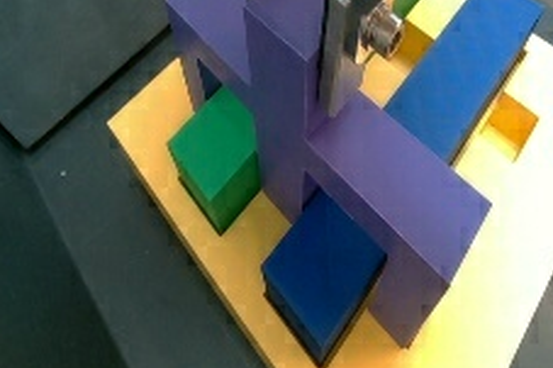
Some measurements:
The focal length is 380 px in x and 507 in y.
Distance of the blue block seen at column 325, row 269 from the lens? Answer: 16.5 centimeters
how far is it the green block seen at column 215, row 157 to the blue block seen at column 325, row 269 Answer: 6.8 centimeters
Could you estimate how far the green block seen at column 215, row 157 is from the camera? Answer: 19.2 centimeters
